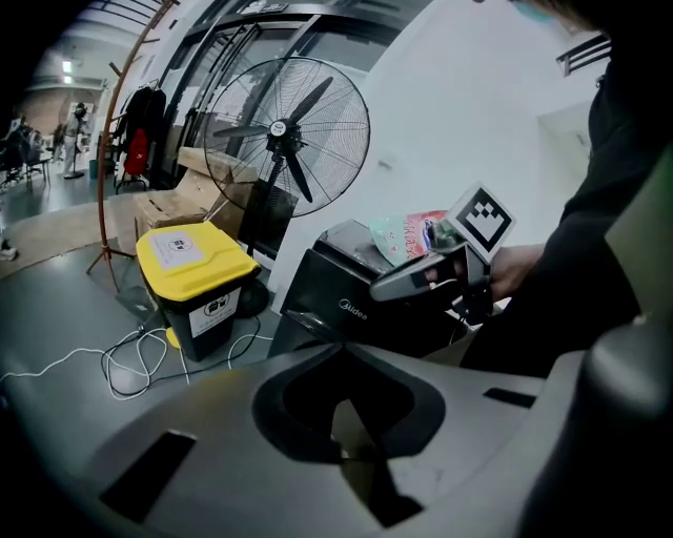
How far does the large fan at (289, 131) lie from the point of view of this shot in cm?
55.7cm
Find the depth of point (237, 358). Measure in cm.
69.9cm
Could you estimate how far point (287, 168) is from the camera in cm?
74.0cm
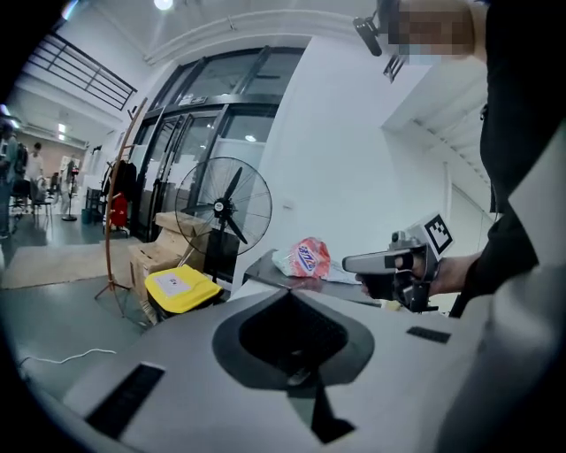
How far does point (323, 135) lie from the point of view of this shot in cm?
118.2cm
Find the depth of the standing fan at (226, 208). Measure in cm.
97.7cm
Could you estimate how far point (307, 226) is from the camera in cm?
122.7cm
